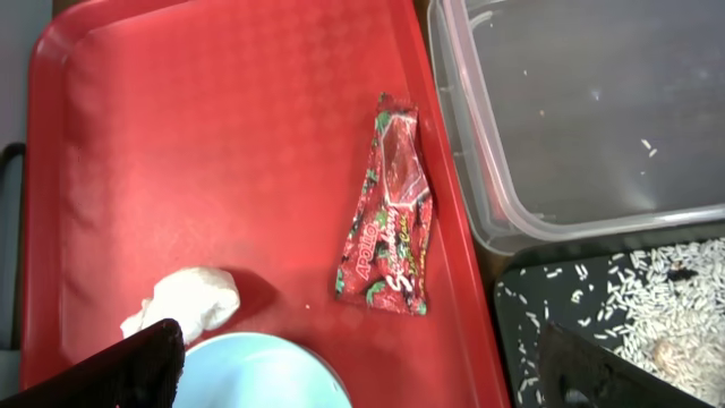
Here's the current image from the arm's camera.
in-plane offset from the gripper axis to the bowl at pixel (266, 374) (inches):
left 2.3 and down 4.7
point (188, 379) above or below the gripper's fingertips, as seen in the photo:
below
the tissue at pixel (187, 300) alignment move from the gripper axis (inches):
left 3.9 and down 2.6
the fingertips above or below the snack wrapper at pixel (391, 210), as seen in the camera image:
below
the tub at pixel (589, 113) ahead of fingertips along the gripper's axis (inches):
6.3
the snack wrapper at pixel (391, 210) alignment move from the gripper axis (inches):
right 0.8 and down 1.2
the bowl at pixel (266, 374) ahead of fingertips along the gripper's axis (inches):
3.5
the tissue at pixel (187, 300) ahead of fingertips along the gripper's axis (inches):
3.7
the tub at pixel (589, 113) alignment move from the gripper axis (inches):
right 5.7 and up 1.1
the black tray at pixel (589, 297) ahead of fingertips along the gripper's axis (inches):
3.9
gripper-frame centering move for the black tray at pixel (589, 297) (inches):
right 5.2 and down 2.6
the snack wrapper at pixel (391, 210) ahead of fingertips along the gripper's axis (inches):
5.4
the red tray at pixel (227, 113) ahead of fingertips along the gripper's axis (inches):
7.8
